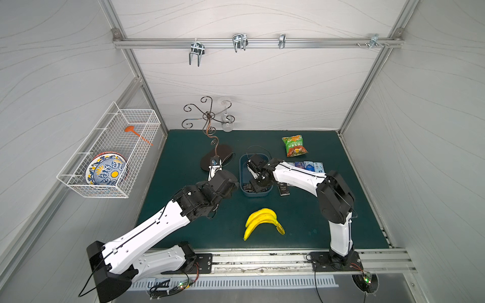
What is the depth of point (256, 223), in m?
0.798
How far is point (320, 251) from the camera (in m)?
0.781
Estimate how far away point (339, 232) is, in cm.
57.6
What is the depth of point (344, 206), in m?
0.524
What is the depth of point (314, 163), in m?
1.045
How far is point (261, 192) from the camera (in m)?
0.830
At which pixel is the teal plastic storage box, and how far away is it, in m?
(245, 176), 1.012 m
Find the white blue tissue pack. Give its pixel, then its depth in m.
(318, 167), 1.026 m
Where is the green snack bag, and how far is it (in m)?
(294, 146), 1.097 m
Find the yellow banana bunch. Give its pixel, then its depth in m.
(267, 216), 0.822 m
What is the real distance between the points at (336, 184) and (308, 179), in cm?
7.5
